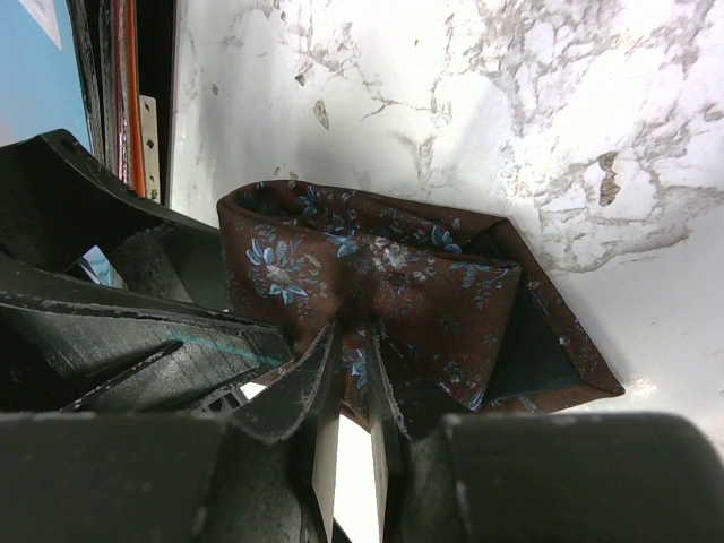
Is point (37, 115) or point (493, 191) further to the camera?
point (37, 115)

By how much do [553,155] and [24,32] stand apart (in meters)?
0.282

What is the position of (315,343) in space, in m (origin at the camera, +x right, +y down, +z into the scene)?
(-0.013, 0.020, 0.124)

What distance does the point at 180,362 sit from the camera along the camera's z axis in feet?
0.457

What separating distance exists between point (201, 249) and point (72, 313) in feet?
0.254

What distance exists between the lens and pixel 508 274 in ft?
0.383

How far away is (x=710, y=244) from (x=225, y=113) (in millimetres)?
193

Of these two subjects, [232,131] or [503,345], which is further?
[232,131]

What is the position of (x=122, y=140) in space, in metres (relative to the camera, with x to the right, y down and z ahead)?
(-0.129, -0.072, 0.239)

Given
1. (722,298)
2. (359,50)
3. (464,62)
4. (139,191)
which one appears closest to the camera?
(722,298)

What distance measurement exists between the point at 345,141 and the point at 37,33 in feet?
0.600

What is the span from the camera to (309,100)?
0.550 feet

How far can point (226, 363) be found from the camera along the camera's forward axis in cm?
14.3

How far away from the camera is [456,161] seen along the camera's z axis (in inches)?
5.25

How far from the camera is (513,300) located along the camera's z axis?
0.121 meters

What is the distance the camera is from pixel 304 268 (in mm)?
137

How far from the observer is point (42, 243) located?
0.556 ft
